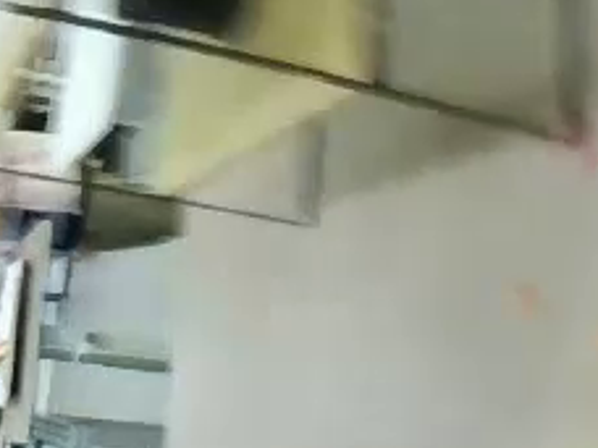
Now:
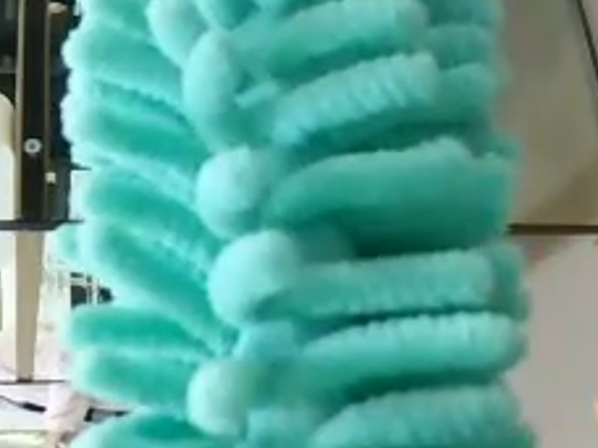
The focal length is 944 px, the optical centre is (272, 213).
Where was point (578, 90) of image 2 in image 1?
[560, 7]
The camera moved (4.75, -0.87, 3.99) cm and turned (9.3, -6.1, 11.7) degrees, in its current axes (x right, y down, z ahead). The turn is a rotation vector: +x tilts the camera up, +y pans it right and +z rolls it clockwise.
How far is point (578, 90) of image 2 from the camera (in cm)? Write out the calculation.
Same point in image 1: (560, 7)
Lens distortion: too large to triangulate
Depth by eye ≈ 57.2 cm
